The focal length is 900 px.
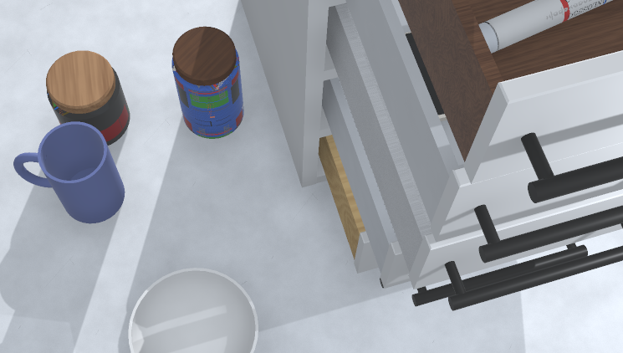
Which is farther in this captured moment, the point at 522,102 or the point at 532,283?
the point at 532,283

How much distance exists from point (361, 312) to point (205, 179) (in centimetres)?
23.1

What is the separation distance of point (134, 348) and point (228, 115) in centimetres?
27.1

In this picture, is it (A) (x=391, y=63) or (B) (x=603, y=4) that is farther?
(A) (x=391, y=63)

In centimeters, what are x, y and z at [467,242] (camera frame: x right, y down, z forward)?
(11.0, 4.7, 64.1)

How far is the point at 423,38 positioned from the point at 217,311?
508 mm

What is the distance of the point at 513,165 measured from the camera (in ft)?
1.633

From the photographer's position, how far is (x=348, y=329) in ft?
3.124

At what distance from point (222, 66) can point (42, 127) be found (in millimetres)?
255

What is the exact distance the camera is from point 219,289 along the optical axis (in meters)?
0.948

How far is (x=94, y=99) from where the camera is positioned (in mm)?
949

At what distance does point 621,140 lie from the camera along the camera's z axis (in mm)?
514

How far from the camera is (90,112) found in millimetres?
961

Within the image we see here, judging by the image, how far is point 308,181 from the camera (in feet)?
3.311

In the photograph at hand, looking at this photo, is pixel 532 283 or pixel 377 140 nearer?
pixel 532 283

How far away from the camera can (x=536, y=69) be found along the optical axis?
0.536 metres

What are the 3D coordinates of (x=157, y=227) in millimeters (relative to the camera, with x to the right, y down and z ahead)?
(-169, 56, 995)

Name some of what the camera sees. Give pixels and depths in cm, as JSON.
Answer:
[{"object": "bowl", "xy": [193, 328], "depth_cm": 94.5}, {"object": "mug", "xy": [76, 161], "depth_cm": 99.4}, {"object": "jar", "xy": [88, 94], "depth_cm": 95.2}]
